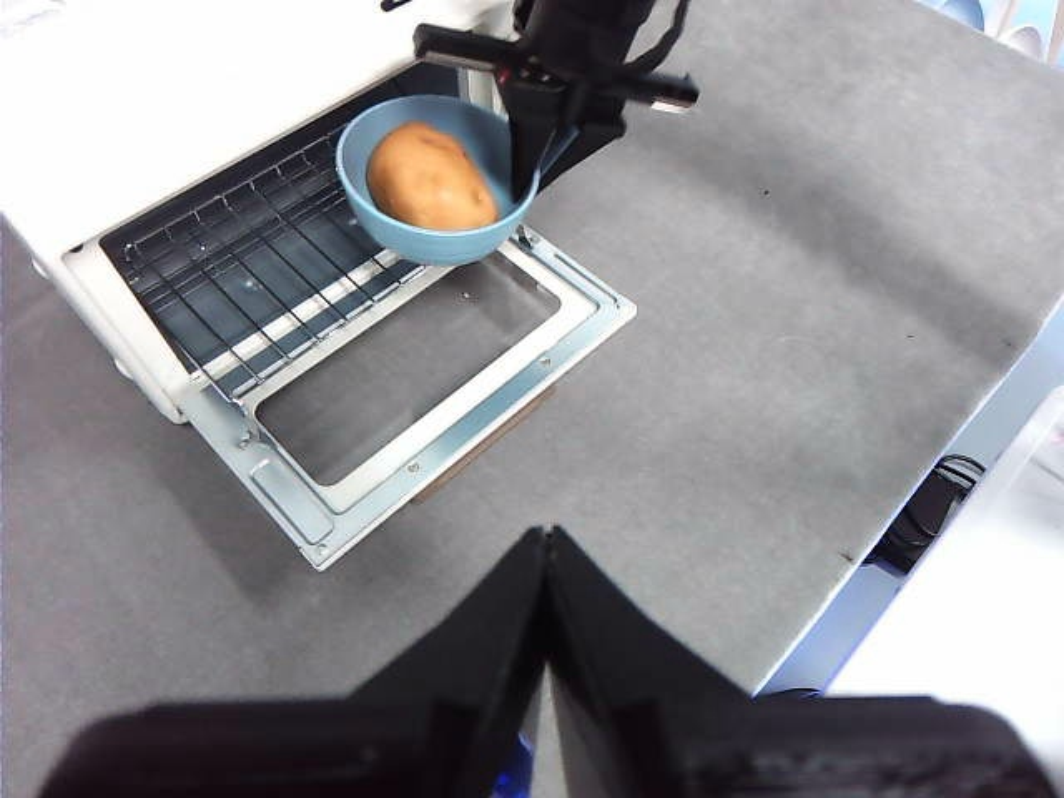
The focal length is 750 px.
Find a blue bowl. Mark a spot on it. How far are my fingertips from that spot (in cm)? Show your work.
Where the fingertips would meet: at (550, 581), depth ≈ 12.3 cm
Blue bowl: at (436, 246), depth ≈ 47.8 cm
Ahead = object depth - fingertip depth = 47.8 - 12.3 = 35.5 cm
Right of the fingertips ≈ -7.0 cm
Down from the fingertips ≈ -12.7 cm
Total distance = √(ahead² + right² + down²) = √(35.5² + (-7.0)² + (-12.7)²) = 38.3 cm
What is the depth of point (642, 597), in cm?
50.0
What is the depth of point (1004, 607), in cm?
49.9
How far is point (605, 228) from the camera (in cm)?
66.9
